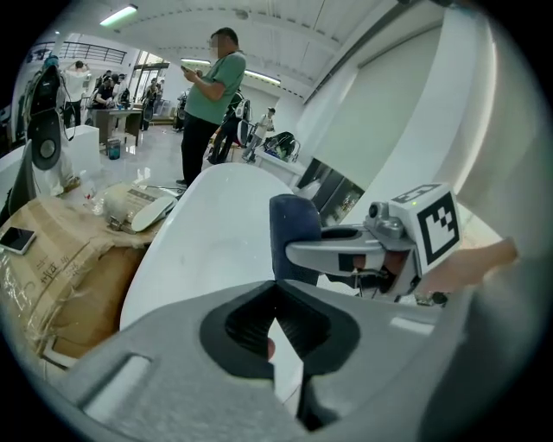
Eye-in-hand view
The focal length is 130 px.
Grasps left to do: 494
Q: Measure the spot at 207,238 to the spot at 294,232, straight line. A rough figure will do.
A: 0.89 m
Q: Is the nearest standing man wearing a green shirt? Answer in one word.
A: Yes
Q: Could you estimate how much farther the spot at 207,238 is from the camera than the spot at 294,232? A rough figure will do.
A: 0.72 m
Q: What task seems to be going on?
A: A gripper seems to be handling a dark blue object at a white table.
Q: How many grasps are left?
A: 494 grasps
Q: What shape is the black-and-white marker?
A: The black-and-white marker is square.
